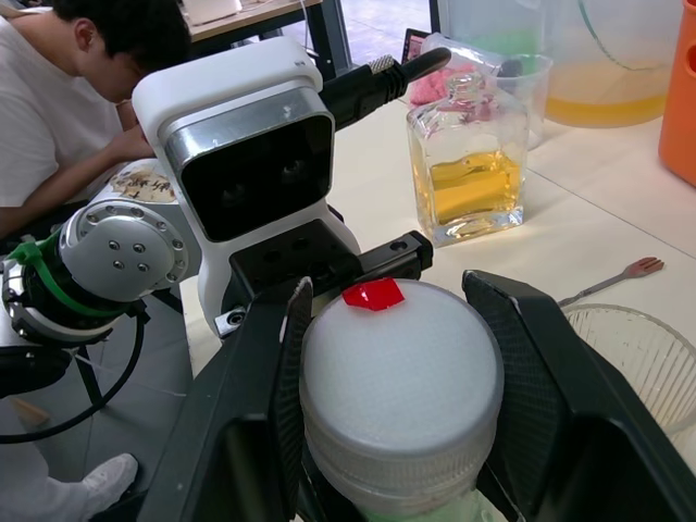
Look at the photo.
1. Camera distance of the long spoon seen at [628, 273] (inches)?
13.2in or so.
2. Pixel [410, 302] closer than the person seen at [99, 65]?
Yes.
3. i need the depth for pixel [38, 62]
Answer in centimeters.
Roughly 80.8cm.
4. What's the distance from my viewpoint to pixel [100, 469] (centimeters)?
Approximately 100.3cm.
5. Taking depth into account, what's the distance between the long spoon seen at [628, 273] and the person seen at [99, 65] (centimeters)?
It comes to 86.9cm.
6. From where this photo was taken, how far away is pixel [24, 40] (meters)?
It's 0.795m away.
